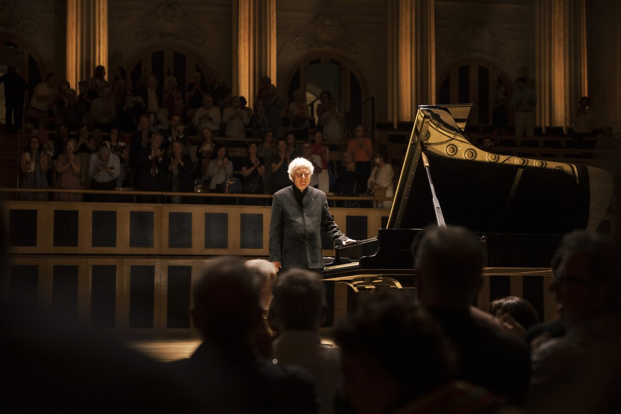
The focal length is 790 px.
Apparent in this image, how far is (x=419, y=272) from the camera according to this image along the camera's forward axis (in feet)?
7.00

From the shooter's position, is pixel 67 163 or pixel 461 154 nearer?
pixel 461 154

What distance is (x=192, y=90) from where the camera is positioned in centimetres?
1429

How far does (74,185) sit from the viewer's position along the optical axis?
34.9 ft

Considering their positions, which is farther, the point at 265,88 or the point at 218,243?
the point at 265,88

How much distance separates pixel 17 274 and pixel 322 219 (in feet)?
17.0

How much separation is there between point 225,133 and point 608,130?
739 centimetres

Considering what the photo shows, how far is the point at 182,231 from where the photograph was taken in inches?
424

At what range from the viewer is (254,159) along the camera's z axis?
11125mm

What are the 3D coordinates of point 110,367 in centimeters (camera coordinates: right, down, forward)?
(-16, 13, 63)

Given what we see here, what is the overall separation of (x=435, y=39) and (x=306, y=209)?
512 inches

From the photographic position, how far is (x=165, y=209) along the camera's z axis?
1074cm

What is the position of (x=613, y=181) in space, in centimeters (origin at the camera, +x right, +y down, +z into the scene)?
(287, -24, 752)

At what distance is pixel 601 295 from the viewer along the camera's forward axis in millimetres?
2203

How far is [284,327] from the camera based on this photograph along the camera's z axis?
2.58 metres

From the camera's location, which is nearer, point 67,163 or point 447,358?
point 447,358

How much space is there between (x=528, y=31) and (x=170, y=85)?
958cm

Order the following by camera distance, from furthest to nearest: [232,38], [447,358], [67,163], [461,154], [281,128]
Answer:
[232,38]
[281,128]
[67,163]
[461,154]
[447,358]

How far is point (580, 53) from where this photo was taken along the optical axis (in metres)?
17.9

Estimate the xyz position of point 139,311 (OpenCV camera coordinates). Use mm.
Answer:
(-2241, 1366, 10367)

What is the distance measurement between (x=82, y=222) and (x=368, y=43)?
32.8 feet

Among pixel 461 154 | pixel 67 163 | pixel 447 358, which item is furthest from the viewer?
pixel 67 163

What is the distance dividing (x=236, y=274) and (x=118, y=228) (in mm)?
9160
